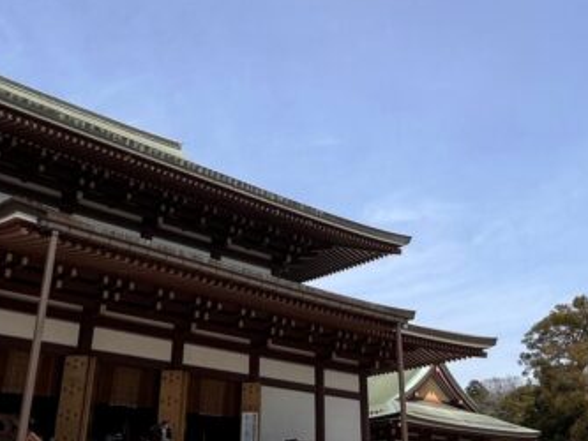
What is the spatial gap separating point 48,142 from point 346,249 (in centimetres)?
1062

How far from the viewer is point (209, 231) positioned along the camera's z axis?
2181 centimetres

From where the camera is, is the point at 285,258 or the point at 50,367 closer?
the point at 50,367

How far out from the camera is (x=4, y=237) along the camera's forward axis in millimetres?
14041

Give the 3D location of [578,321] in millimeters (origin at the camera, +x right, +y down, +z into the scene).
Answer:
(15777, 5775, 37782)

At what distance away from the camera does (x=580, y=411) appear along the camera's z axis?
115ft

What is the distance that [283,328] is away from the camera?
20.4m

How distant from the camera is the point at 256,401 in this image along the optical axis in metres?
19.6

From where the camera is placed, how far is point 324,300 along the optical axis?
18.2 metres

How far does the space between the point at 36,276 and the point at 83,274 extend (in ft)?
3.56

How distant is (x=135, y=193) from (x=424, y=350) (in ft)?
34.0

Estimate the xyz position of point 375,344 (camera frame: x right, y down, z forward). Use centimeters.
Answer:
(259, 406, 2174)

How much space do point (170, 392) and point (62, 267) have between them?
185 inches

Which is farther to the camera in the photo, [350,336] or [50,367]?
[350,336]

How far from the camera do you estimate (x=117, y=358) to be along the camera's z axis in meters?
17.7

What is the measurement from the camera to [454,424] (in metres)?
28.3

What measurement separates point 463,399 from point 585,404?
645 cm

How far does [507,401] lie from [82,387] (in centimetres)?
3076

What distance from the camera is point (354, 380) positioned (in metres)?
22.5

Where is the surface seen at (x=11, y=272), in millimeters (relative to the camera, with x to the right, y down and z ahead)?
(-6572, 1270, 15883)
